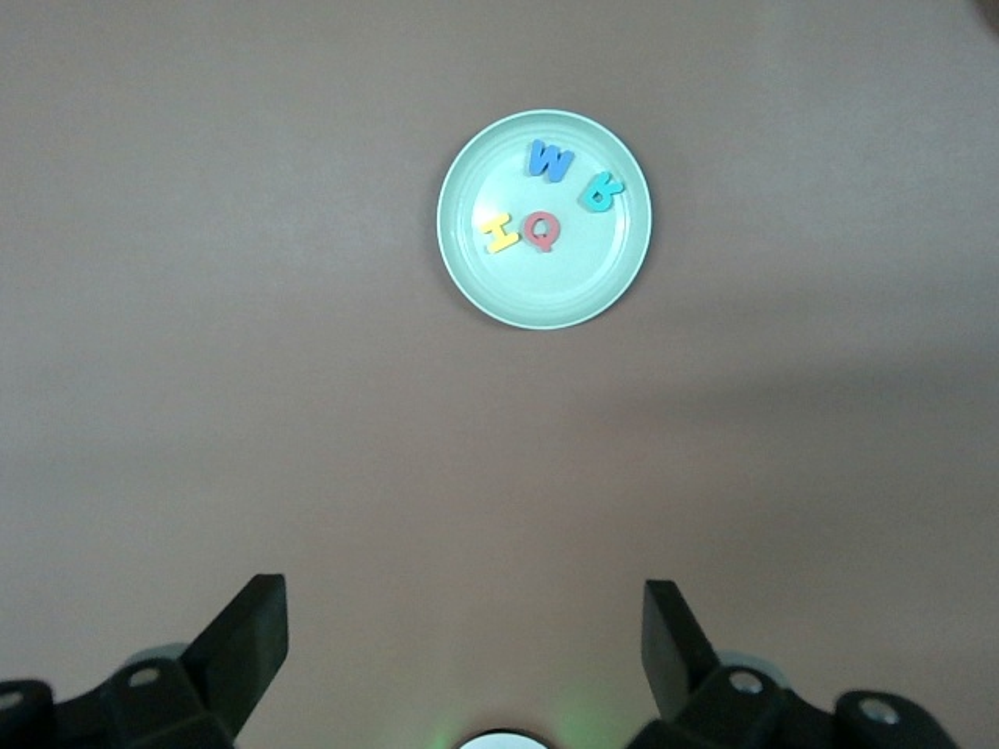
From the lens, the blue letter at [547, 156] is about 56.6cm away.
Side to side, the width of the green plate is about 19.8cm.
The distance between the camera and the green plate comes out to 59.5cm.
